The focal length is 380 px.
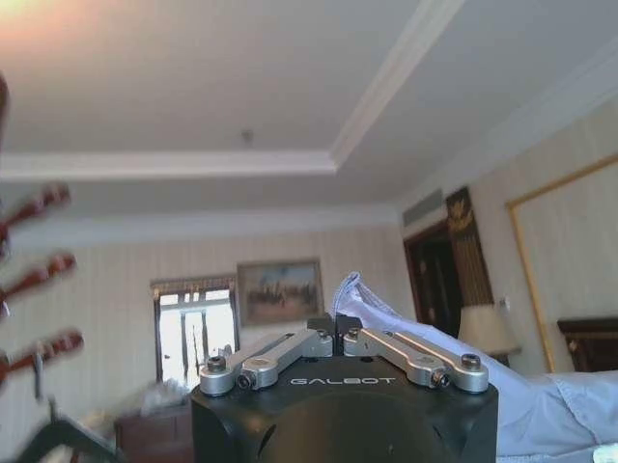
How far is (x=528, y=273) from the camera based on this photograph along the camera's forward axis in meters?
2.491

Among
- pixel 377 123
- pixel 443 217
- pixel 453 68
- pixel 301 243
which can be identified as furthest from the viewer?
pixel 301 243

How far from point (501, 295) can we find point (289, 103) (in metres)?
2.007

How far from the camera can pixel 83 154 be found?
2.495m

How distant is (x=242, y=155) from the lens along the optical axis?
9.279ft

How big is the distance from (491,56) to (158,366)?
10.642 feet

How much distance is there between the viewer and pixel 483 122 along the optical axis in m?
2.564

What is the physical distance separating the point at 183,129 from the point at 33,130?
0.824 meters

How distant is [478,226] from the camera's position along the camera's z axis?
2942 mm

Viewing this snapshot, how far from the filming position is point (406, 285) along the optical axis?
401.4 cm

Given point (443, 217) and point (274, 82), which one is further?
point (443, 217)

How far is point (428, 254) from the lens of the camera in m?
3.965

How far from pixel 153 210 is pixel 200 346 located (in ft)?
4.175

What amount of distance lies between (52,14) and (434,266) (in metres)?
3.554

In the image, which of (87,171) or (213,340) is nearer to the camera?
(87,171)

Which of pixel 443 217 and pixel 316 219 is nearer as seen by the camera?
pixel 443 217

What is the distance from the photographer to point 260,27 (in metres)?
1.623

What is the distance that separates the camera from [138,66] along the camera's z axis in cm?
175.1

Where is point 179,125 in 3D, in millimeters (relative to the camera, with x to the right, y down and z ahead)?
(-803, -677, 2313)

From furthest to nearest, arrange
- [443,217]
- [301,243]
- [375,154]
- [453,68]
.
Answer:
1. [301,243]
2. [443,217]
3. [375,154]
4. [453,68]

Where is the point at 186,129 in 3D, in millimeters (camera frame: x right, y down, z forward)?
(-772, -668, 2363)

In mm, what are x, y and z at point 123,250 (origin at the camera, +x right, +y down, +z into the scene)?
(-1696, 124, 3425)

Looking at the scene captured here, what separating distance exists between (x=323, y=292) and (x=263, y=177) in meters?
1.397
